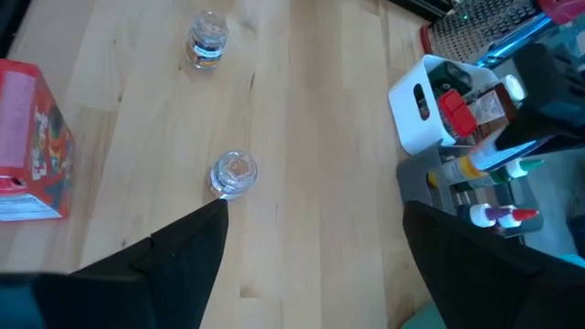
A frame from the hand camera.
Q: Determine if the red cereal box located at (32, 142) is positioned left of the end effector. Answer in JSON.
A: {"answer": true}
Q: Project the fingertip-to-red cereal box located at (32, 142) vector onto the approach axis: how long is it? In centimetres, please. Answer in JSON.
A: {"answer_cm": 6.5}
